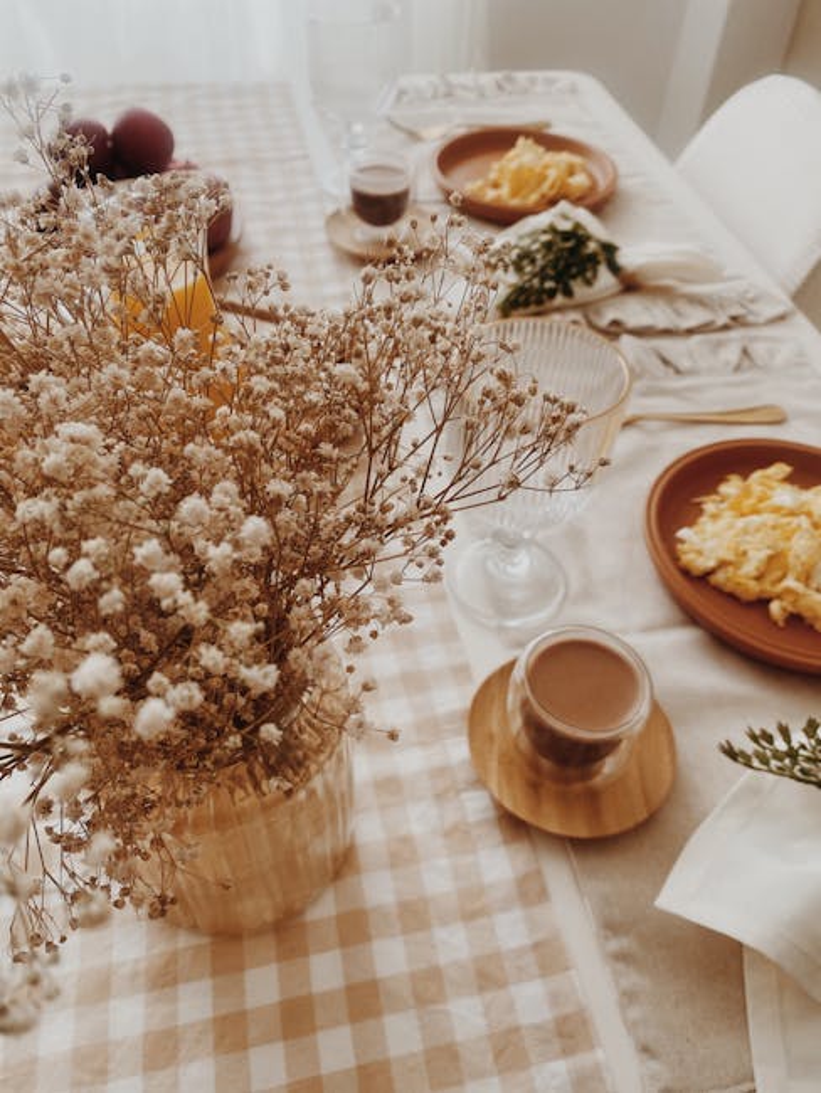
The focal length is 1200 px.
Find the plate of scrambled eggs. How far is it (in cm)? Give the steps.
Position in the image: (522, 172)
Edges: (434, 168), (614, 175)
Size in the image = sqrt((614 - 434)^2 + (175 - 168)^2) = 180 px
Physical size: about 19.5 cm
Depth = focal length * physical size / size in the image = 1200 * 19.5 / 180 = 130.0 cm
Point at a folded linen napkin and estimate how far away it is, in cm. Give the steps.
Position in the image: (623, 278)
Edges: (495, 244), (788, 311)
Size in the image = sqrt((788 - 495)^2 + (311 - 244)^2) = 301 px
Physical size: about 28.8 cm
Depth = focal length * physical size / size in the image = 1200 * 28.8 / 301 = 114.8 cm
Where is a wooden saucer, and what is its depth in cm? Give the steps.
Position in the image: (567, 796)
Edges: (470, 744), (663, 801)
Size in the image = sqrt((663 - 470)^2 + (801 - 744)^2) = 201 px
Physical size: about 13.5 cm
Depth = focal length * physical size / size in the image = 1200 * 13.5 / 201 = 80.6 cm
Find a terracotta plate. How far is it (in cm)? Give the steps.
Position in the image: (493, 147)
Edges: (434, 165), (614, 172)
Size in the image = sqrt((614 - 434)^2 + (172 - 165)^2) = 180 px
Physical size: about 20.6 cm
Depth = focal length * physical size / size in the image = 1200 * 20.6 / 180 = 137.3 cm
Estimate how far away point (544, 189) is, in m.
1.26
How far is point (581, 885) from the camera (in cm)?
76.9
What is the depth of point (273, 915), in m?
0.75
